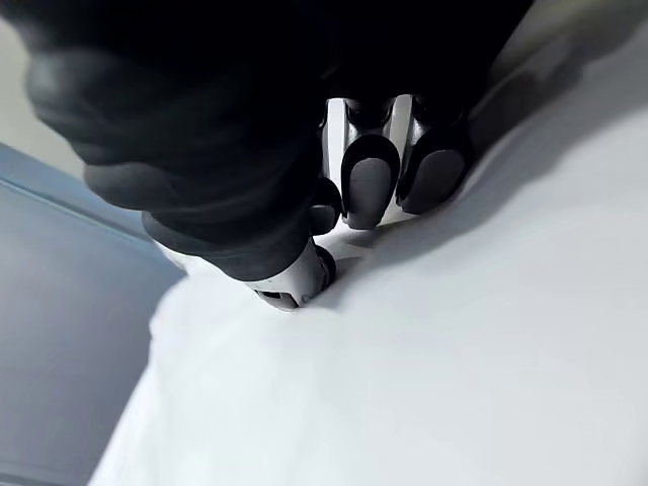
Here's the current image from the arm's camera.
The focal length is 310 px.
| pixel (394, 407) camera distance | 10.4 centimeters |
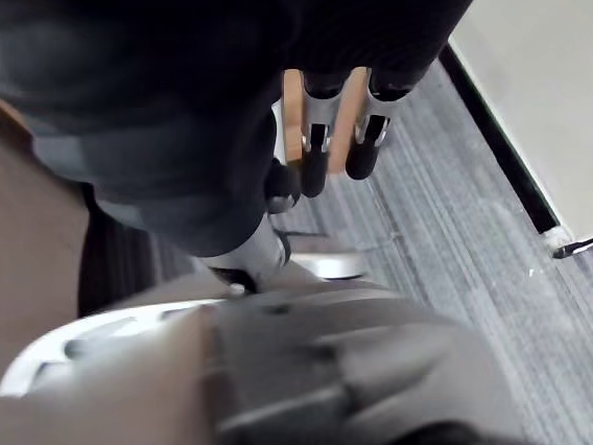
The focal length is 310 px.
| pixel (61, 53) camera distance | 4.2 centimeters |
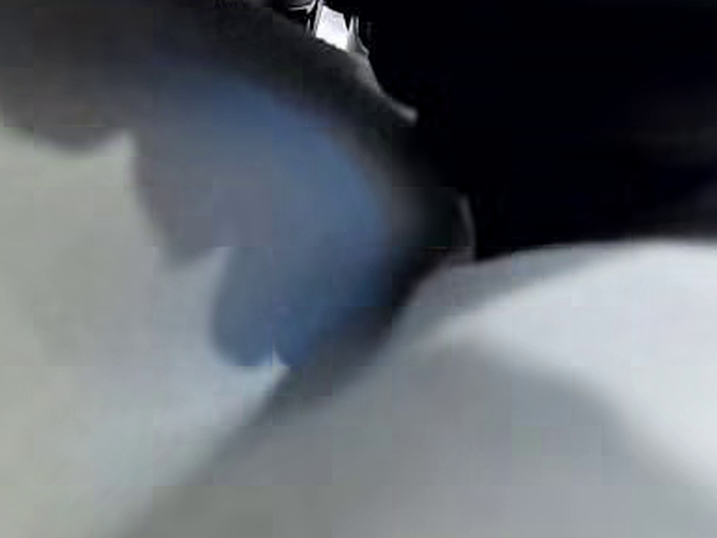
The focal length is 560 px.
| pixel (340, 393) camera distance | 6.6 centimeters |
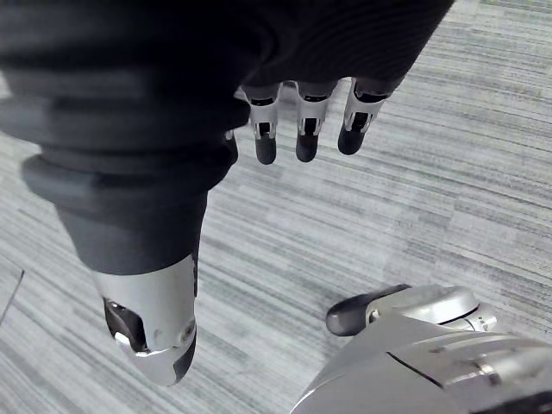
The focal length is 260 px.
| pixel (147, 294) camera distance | 6.4 centimeters |
